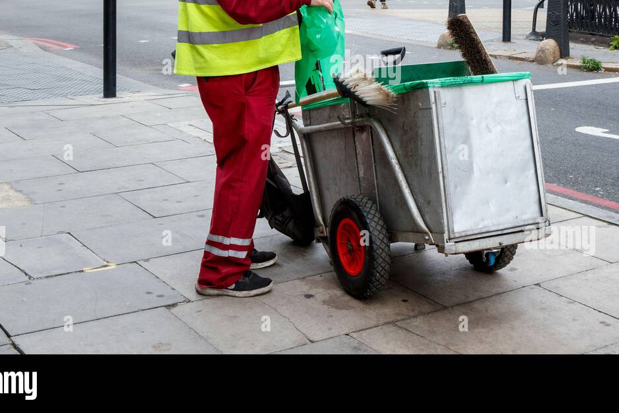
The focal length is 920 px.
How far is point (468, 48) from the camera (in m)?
4.332
